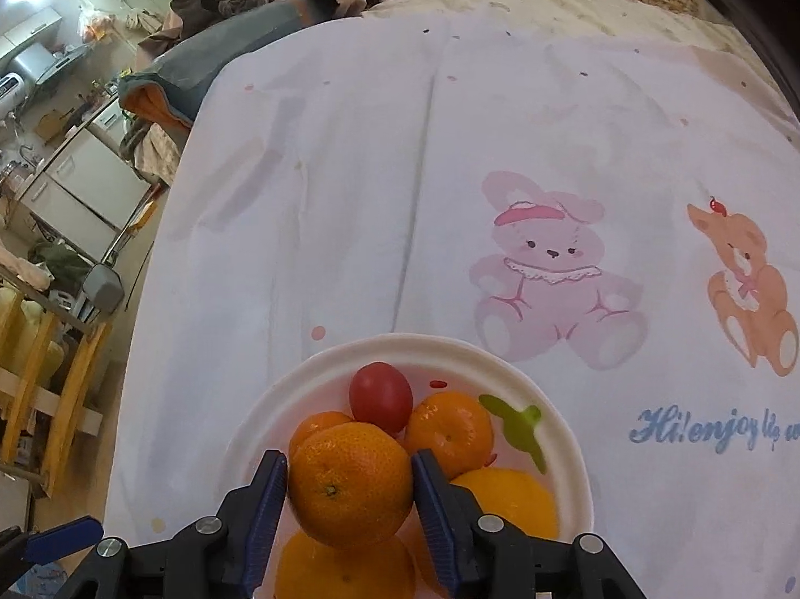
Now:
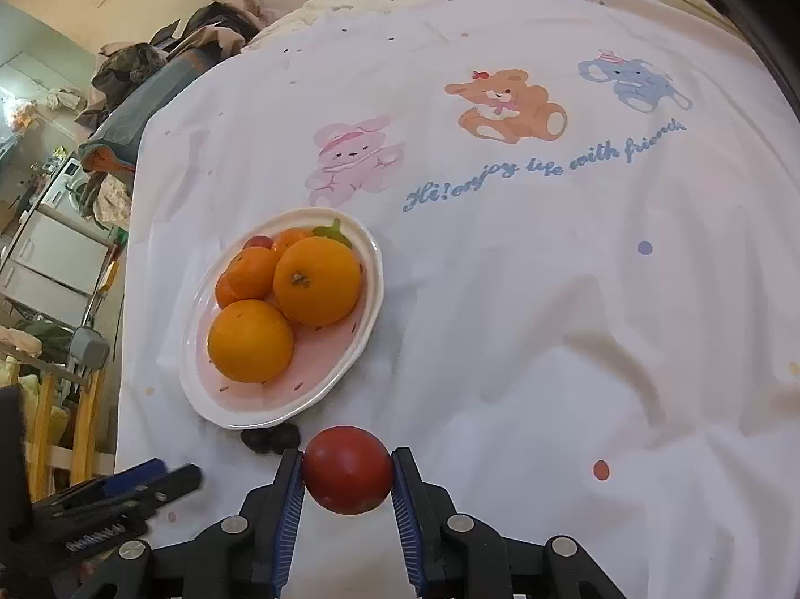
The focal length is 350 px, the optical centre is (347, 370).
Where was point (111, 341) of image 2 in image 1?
[128, 288]
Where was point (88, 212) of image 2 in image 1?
[128, 156]
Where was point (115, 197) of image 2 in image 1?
[163, 147]
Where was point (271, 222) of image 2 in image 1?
[411, 343]
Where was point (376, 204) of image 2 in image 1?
[590, 395]
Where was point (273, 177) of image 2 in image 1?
[410, 227]
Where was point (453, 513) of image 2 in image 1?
on the gripper
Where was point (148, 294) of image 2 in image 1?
[170, 354]
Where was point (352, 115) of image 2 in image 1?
[546, 174]
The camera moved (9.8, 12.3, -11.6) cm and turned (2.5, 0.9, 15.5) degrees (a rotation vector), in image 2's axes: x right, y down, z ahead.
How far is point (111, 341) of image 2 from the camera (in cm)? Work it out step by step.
Same point in image 1: (128, 288)
Lens distortion: too large to triangulate
Depth ≈ 162.7 cm
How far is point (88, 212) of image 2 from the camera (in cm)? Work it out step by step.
Same point in image 1: (128, 156)
Lens distortion: too large to triangulate
Depth ≈ 67.6 cm
